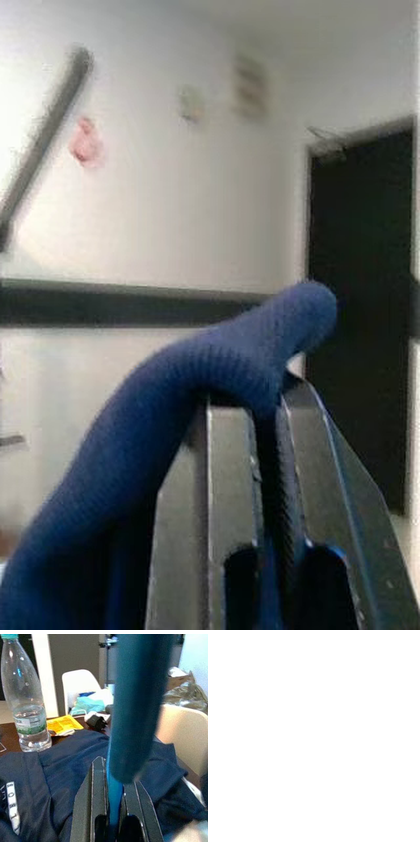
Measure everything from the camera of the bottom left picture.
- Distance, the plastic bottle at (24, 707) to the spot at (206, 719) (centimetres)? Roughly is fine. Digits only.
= 55
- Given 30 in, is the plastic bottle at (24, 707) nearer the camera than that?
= yes
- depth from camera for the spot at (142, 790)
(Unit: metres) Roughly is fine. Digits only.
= 0.08
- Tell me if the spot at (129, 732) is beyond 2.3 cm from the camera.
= yes
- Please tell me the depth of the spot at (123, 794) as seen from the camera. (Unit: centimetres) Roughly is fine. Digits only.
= 7
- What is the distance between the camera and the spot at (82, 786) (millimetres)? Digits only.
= 81
